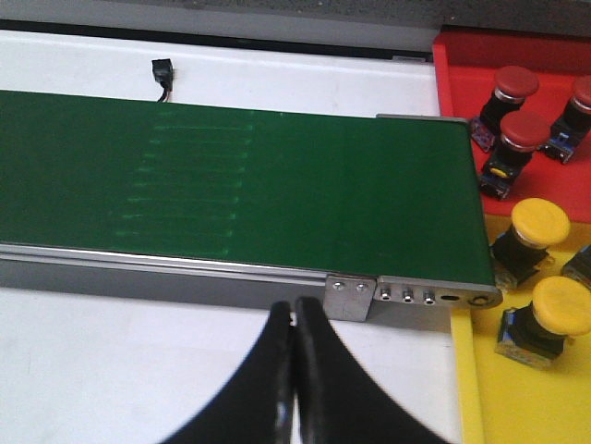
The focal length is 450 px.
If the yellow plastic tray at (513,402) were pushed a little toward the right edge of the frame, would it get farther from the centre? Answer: yes
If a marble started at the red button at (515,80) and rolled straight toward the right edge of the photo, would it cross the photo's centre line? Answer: no
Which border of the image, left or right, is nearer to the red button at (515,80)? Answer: right
